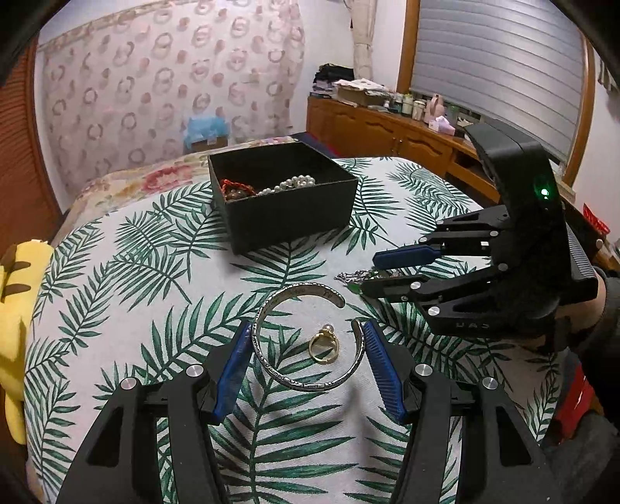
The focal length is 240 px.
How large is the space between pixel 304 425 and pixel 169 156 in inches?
84.94

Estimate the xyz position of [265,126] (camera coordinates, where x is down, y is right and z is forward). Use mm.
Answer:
(-1249, -401, 1883)

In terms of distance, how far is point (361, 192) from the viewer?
1.036 feet

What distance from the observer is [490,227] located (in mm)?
145

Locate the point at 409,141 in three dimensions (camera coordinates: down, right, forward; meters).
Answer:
(-0.760, 0.618, 1.254)

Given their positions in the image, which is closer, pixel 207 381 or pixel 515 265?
pixel 207 381

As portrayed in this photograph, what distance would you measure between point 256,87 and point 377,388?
2221 millimetres

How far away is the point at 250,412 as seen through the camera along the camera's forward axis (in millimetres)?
119

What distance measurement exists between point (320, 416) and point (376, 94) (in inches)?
74.04

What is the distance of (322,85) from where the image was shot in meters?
1.737

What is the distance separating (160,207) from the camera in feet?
0.857

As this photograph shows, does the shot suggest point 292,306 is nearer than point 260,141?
Yes

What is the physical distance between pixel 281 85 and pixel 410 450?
232.9 centimetres

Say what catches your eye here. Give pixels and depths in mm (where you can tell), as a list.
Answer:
- black box (295,217): 212 mm
- silver bangle (271,365)
- wooden dresser (388,128): 1342 mm
- yellow toy (16,310)
- palm-leaf cloth (116,271): 182 mm
- chain (351,276)

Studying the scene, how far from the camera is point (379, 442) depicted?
0.359ft

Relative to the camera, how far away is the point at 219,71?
4.487ft

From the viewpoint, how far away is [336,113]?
169.2 cm

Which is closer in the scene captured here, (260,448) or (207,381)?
(207,381)
